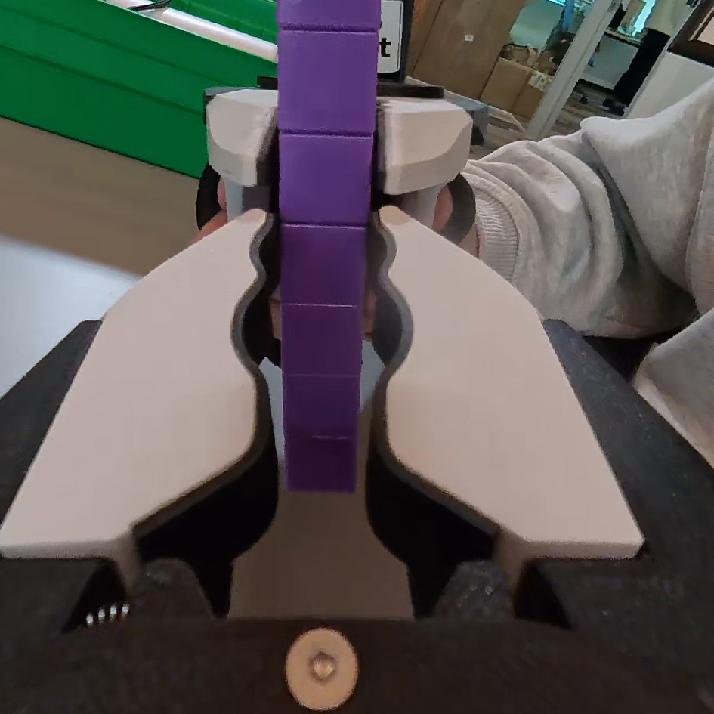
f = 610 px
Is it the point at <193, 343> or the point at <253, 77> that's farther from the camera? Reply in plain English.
The farther one is the point at <253, 77>.
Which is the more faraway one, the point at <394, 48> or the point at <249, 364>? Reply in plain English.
Probably the point at <394, 48>.
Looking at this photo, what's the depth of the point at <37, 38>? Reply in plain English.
Somewhere near 346 mm.
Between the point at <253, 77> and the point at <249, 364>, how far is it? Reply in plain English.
Just about 337 mm.
